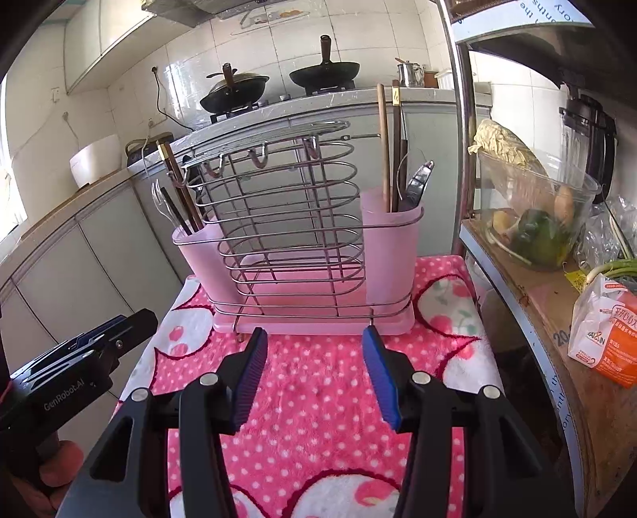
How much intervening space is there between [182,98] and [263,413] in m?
1.644

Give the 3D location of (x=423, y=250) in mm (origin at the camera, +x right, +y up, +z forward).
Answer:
(481, 91, 1035)

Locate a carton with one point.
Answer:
(601, 343)

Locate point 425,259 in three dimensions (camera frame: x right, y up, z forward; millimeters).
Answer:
(178, 18, 376)

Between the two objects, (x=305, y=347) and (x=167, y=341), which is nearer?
(x=305, y=347)

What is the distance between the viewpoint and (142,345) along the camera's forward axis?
82.2 centimetres

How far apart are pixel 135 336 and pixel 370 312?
0.236 m

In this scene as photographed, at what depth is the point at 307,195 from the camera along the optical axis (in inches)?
34.99

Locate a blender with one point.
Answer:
[585,132]

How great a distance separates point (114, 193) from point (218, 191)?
1.611ft

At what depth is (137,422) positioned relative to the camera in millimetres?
49

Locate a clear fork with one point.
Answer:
(161, 203)

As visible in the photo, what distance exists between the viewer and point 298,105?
2.230 feet

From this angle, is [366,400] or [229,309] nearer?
[366,400]

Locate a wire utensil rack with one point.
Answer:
[279,223]

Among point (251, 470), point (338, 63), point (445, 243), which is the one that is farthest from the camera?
point (445, 243)

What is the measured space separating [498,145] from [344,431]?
0.430 metres

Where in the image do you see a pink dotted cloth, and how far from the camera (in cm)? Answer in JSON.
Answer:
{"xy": [319, 383], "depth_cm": 25.8}

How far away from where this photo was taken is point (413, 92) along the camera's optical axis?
0.620 metres

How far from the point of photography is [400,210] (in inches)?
8.43

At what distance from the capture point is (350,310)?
0.287 metres

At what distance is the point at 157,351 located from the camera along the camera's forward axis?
1.077ft
